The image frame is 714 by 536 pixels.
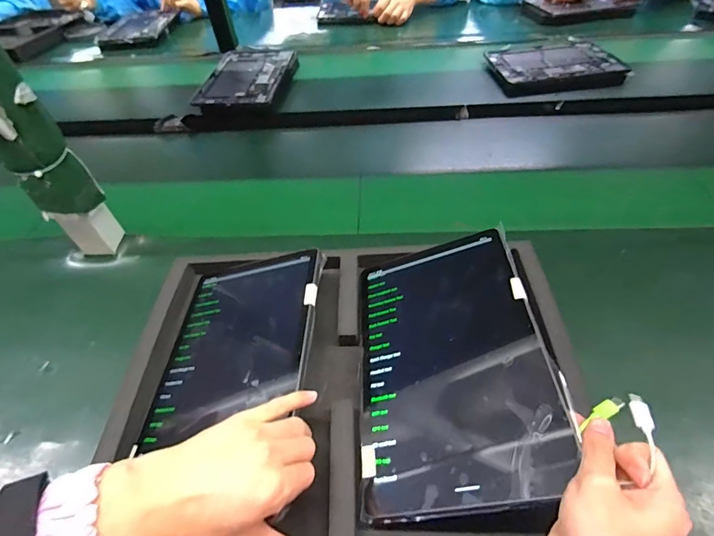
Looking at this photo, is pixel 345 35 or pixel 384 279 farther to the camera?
pixel 345 35

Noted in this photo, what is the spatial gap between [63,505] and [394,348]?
0.266 metres

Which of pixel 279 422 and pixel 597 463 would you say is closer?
pixel 597 463

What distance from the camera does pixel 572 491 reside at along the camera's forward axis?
252 millimetres

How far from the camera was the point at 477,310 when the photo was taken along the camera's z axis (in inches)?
14.71

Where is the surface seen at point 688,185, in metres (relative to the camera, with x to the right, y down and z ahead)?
(0.495, -0.124, 0.573)

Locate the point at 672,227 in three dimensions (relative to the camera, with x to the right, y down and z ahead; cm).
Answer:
(40.0, -5.2, 49.1)

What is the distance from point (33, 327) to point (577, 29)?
4.265 ft

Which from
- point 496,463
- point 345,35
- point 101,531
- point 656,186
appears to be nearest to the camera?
point 101,531

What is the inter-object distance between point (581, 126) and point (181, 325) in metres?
0.706

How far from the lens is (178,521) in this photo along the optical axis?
0.246m

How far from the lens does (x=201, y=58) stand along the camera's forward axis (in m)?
1.032

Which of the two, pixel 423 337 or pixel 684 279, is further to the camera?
pixel 684 279

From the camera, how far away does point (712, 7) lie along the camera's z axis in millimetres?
889

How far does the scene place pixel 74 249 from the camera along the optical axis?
1.774 feet

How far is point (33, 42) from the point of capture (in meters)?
1.066

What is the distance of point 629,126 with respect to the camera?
669 millimetres

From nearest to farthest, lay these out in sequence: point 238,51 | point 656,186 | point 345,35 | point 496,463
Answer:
point 496,463 < point 656,186 < point 238,51 < point 345,35

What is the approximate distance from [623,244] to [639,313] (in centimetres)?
9.0

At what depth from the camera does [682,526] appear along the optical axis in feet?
0.766

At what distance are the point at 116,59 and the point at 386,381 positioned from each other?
3.802 feet

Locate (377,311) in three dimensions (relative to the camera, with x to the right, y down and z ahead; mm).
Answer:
(23, 46, 431)

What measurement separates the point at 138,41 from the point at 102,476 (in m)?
1.151
